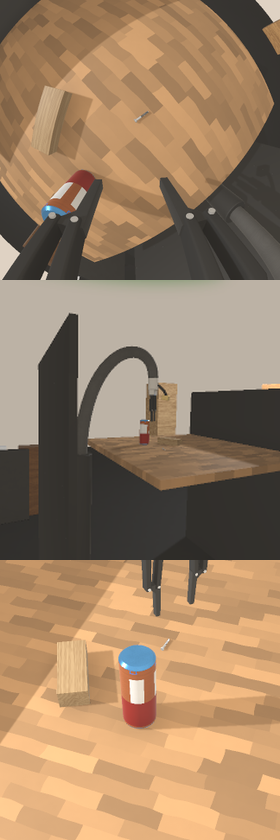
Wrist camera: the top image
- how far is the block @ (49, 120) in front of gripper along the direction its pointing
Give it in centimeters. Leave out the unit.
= 10.3
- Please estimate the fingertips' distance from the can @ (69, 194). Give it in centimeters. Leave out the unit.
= 10.5
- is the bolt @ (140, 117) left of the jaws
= No
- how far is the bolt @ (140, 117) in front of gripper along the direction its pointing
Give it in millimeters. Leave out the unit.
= 131
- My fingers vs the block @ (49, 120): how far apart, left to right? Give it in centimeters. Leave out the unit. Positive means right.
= -14.7
